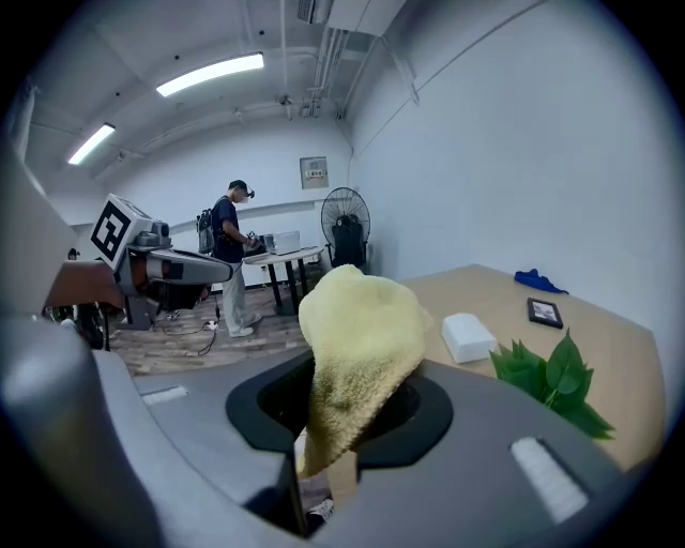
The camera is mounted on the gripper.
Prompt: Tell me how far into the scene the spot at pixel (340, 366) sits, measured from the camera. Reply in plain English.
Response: The spot at pixel (340, 366) is at a depth of 7 cm.

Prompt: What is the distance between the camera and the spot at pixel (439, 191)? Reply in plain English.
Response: Along the camera's viewing axis, the spot at pixel (439, 191) is 103 cm out.

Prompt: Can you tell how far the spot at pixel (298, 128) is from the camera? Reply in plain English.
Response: The photo places the spot at pixel (298, 128) at a depth of 225 cm.

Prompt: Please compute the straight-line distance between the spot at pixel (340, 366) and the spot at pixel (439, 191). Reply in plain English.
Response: distance from the spot at pixel (340, 366) to the spot at pixel (439, 191) is roughly 135 cm

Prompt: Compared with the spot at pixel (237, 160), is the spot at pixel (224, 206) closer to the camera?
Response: Yes.

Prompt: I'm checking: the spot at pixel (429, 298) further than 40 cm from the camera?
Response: Yes.

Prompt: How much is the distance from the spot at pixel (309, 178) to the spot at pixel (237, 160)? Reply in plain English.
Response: Measured in 3D, the distance from the spot at pixel (309, 178) to the spot at pixel (237, 160) is 131 cm.

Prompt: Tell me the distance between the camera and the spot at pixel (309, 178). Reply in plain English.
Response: The distance between the camera and the spot at pixel (309, 178) comes out to 256 cm.

